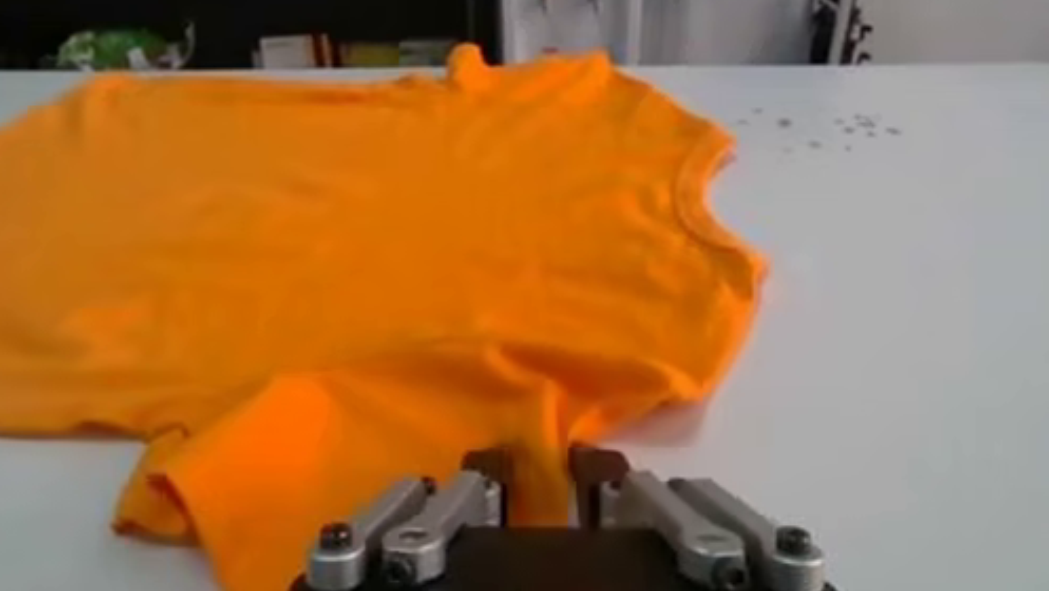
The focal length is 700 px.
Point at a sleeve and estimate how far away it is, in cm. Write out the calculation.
Position in the image: (380, 421)
Edge pixels: (207, 551), (616, 358)
Apparent size = √((616 − 207)² + (551 − 358)²) = 452 px
True size ≈ 14.9 cm
Distance from the camera = focal length × true size / apparent size = 700 × 14.9 / 452 = 23.1 cm
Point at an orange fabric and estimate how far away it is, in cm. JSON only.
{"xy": [319, 283], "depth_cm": 33.7}
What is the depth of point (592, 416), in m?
0.248
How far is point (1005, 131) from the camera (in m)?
0.467
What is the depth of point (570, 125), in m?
0.499
